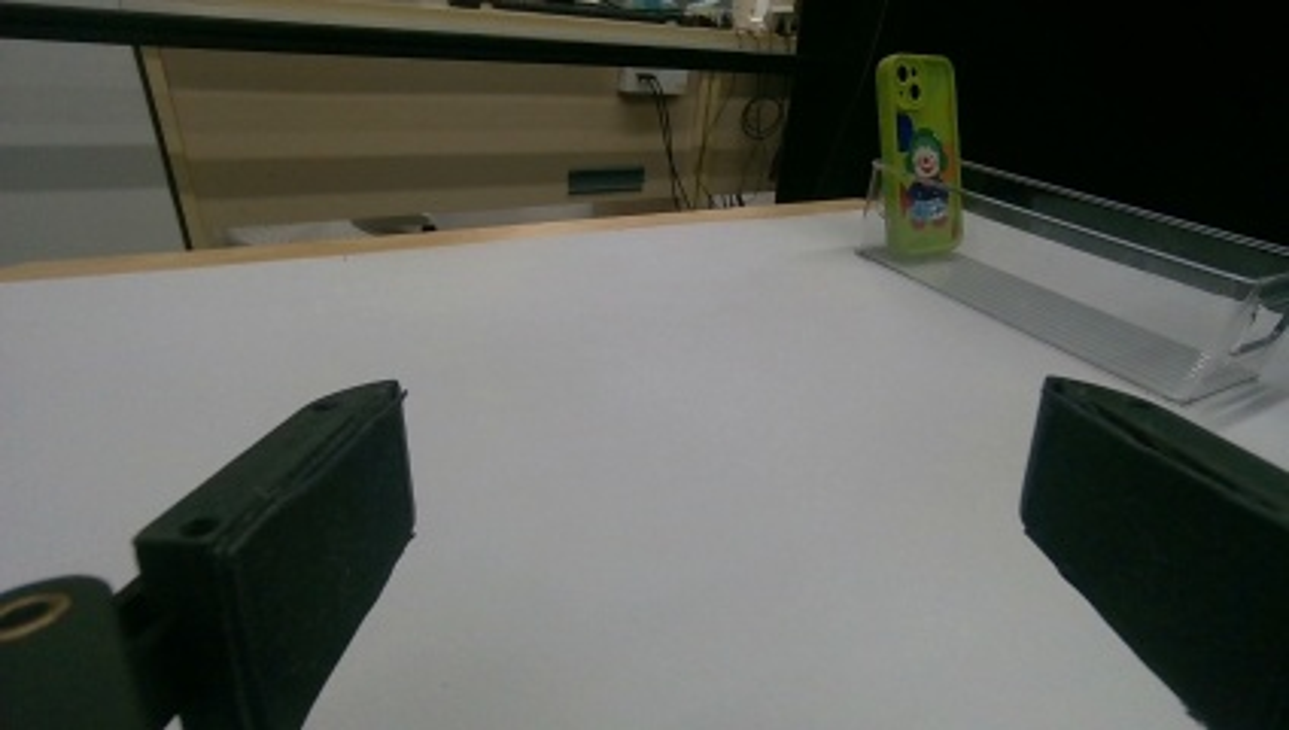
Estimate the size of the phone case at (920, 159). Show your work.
Actual size ≈ 15.6 cm
Edge pixels: (914, 54), (926, 255)
Apparent size = √((926 - 914)² + (255 - 54)²) = 201 px
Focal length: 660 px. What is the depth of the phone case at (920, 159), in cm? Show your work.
Depth = focal length · actual size / apparent size = 660 · 15.6 / 201 = 51.2 cm
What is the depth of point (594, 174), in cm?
165.1
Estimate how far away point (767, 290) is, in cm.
44.9
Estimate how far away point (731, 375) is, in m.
0.339
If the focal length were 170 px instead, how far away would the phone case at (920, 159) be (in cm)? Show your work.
Depth = focal length · actual size / apparent size = 170 · 15.6 / 201 = 13.2 cm
